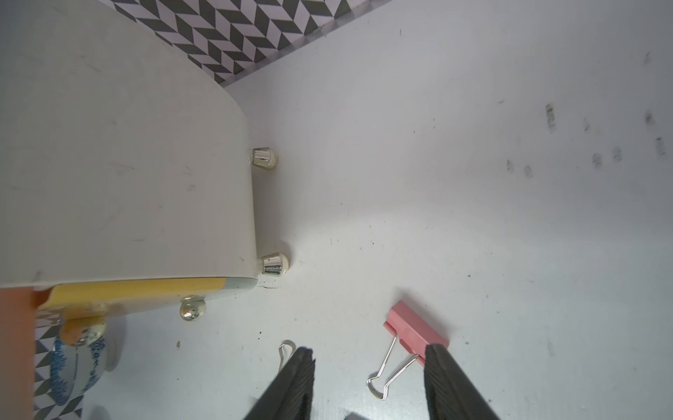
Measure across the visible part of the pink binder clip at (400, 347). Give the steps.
Physical size ≈ 7.7 cm
Opposite edges: (367, 385), (424, 321)
Size in the image = √((424 − 367)² + (385 − 321)²) = 86 px
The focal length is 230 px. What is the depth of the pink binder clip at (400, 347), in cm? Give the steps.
Distance from the camera = focal length × physical size ÷ size in the image = 230 × 7.7 ÷ 86 = 20.6 cm
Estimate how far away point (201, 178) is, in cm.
16.8
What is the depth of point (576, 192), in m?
0.164
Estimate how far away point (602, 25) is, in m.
0.171
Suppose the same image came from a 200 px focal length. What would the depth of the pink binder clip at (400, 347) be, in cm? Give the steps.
Distance from the camera = focal length × physical size ÷ size in the image = 200 × 7.7 ÷ 86 = 17.9 cm
